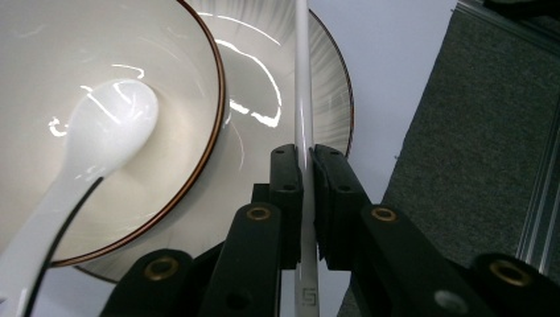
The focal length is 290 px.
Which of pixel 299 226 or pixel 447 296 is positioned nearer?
pixel 447 296

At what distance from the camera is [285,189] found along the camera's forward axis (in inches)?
3.24

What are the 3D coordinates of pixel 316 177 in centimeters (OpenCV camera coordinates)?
(1.3, 0.7, 9.9)

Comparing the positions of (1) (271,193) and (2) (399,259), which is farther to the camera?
(1) (271,193)

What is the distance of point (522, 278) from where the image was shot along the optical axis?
56mm

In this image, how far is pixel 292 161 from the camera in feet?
0.324

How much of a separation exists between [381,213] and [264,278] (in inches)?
1.42

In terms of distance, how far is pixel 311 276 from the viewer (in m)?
0.091

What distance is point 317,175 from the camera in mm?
97

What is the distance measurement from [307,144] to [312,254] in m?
0.045

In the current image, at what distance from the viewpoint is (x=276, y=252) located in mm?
60

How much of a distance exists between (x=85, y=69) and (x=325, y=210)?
0.605 feet

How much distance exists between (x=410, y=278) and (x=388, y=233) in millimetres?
14

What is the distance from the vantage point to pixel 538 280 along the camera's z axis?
5.5cm

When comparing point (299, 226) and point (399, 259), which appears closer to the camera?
point (399, 259)

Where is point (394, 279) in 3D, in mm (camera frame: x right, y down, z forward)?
(22, 23, 54)

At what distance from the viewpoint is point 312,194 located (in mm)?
100
